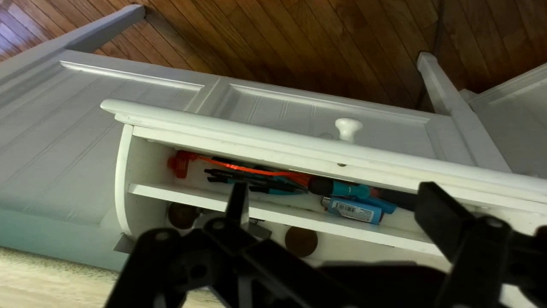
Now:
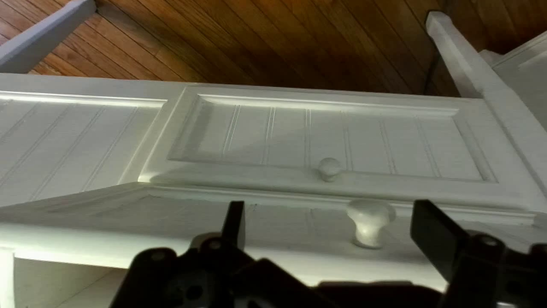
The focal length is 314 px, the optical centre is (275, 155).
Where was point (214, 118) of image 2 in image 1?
[240, 102]
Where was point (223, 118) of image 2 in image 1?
[248, 102]
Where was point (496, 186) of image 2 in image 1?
hidden
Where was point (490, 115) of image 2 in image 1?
[451, 124]
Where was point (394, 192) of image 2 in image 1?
hidden
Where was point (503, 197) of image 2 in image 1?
hidden
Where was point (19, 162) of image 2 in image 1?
[88, 115]
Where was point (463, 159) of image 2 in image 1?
[426, 151]
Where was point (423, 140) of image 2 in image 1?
[398, 135]
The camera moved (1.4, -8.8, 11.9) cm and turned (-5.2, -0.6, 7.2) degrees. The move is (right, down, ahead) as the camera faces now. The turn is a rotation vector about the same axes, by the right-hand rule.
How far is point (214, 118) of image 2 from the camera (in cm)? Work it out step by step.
Same point in image 1: (240, 102)
Lens distortion: small
With the camera's turn undone = (240, 102) rotated by (5.2, 0.6, -7.2) degrees = (234, 77)
Disparity in y = 77 − 118 = -41 px
Pixels from centre = 77 − 155 = -78 px
Depth = (focal length × move down − pixels from centre × move ahead) ÷ disparity = (314 × (-8.8) − (-78) × 11.9) ÷ (-41) = (-2763.2 − (-928.2)) ÷ (-41) = -1835 ÷ (-41) = 44.8 cm
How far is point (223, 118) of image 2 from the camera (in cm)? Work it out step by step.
Same point in image 1: (248, 102)
Lens distortion: small
With the camera's turn undone = (248, 102) rotated by (5.2, 0.6, -7.2) degrees = (242, 76)
Disparity in y = 76 − 118 = -42 px
Pixels from centre = 76 − 155 = -79 px
Depth = (focal length × move down − pixels from centre × move ahead) ÷ disparity = (314 × (-8.8) − (-79) × 11.9) ÷ (-42) = (-2763.2 − (-940.1)) ÷ (-42) = -1823.1 ÷ (-42) = 43.4 cm
